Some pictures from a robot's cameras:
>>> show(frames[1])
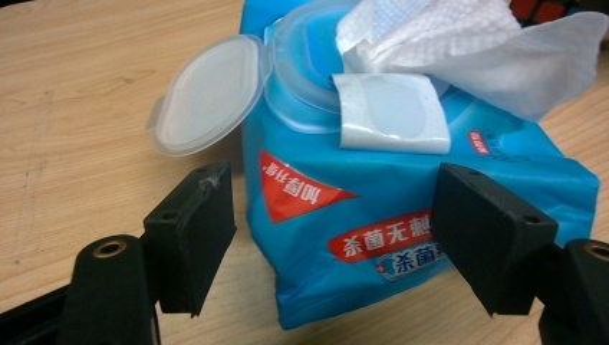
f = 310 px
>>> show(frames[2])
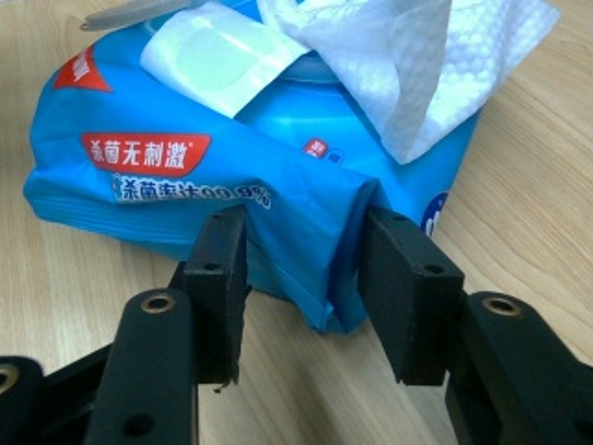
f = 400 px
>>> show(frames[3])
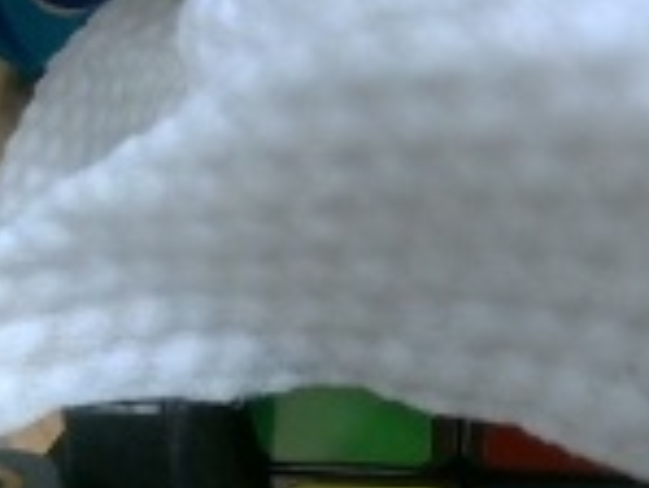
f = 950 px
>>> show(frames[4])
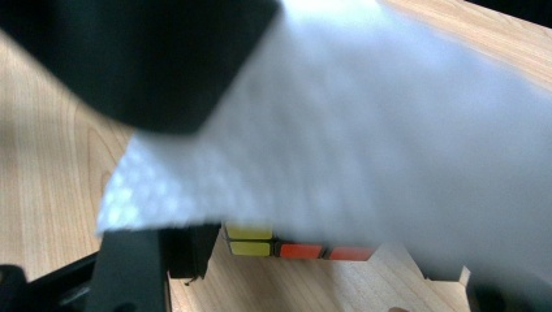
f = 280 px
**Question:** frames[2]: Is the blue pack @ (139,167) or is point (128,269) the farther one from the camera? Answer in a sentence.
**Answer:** Point (128,269) is the farther one.

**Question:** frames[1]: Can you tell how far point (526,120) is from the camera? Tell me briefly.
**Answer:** Approximately 125 mm.

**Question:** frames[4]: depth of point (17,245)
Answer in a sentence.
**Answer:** It's roughly 146 mm from the lens.

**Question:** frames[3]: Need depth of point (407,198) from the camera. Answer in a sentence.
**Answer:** Point (407,198) sits about 61 mm away.

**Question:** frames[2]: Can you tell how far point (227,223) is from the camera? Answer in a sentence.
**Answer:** The depth is 88 mm.

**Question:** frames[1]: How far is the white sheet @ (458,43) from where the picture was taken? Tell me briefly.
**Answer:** Somewhere near 113 mm.

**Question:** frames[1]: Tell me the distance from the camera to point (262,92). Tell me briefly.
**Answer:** 134 mm, roughly.

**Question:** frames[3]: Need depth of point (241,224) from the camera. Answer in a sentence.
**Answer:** I'd say 68 mm.

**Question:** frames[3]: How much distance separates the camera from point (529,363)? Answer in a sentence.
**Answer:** Its depth is about 64 mm.

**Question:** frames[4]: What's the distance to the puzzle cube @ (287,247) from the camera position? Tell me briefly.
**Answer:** 108 mm.

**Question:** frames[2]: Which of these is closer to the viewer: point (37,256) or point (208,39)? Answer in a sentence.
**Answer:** Point (208,39) sits closer.

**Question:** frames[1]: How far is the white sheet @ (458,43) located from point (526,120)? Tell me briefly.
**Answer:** Looks like 44 mm.

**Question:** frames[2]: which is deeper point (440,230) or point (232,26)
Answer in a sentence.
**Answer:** Point (440,230) sits farther back.

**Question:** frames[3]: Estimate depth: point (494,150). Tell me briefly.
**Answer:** Approximately 56 mm.

